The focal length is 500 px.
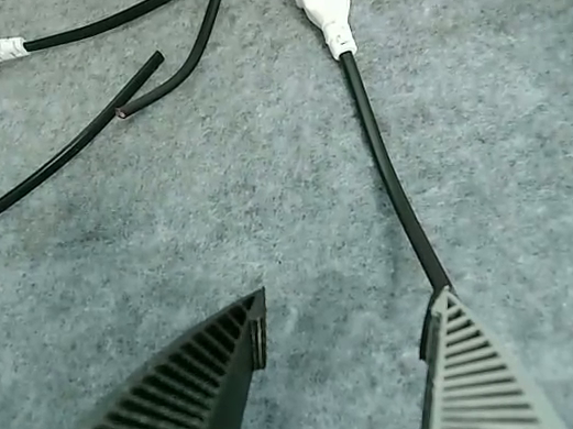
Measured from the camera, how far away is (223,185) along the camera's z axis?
0.641 feet

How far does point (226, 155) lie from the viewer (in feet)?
0.657

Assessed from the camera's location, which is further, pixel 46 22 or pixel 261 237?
pixel 46 22

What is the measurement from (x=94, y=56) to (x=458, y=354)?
0.712 ft

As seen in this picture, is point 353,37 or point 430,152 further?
point 353,37

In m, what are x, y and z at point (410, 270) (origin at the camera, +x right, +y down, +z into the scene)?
(0.041, 0.018, 0.163)

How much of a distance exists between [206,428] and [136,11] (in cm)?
21.4

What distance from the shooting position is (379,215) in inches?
6.85

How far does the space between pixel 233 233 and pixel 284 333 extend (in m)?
0.043

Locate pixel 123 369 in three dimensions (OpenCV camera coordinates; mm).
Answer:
(-58, 56, 177)

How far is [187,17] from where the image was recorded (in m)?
0.236

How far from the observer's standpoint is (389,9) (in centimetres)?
20.7

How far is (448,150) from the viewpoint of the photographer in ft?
0.580

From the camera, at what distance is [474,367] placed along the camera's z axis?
95mm

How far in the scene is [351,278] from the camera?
16.7 cm

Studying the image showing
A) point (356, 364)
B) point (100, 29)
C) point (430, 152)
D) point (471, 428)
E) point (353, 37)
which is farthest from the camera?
point (100, 29)

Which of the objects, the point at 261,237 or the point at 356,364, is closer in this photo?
the point at 356,364

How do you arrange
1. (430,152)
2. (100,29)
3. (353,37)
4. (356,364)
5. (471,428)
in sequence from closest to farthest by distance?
(471,428), (356,364), (430,152), (353,37), (100,29)

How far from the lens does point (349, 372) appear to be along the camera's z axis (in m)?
0.156

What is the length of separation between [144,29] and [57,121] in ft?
0.195

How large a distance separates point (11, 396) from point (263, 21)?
0.183 metres

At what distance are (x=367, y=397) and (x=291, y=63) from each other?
0.442ft

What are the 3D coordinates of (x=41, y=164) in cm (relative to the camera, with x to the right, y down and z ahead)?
(-10.9, -2.2, 22.4)
